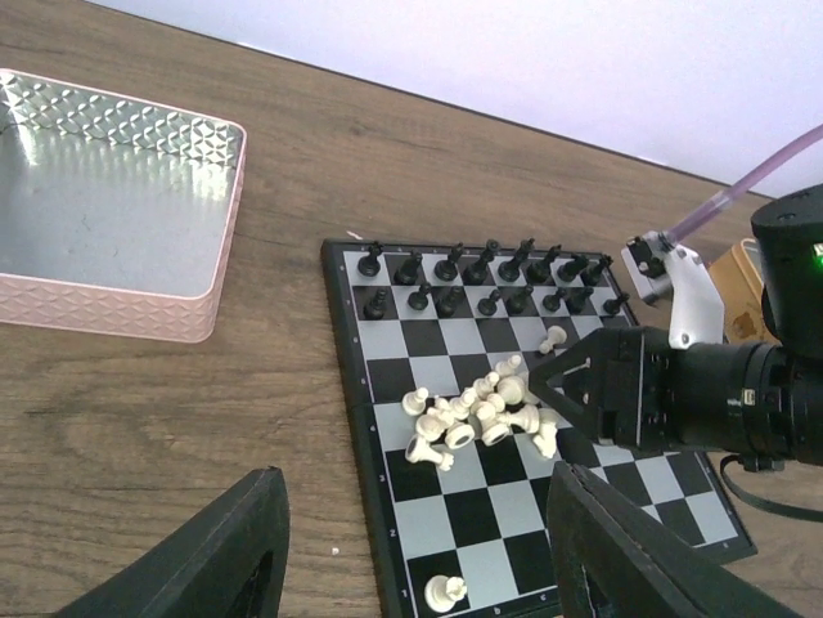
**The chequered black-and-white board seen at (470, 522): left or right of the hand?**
right

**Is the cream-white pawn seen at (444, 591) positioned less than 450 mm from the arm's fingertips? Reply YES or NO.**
YES.

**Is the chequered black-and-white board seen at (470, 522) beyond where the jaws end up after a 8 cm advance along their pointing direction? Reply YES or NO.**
YES.

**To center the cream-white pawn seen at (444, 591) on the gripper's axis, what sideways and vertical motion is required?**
Right 14 mm, then down 182 mm.

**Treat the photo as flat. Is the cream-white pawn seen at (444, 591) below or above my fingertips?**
Below.

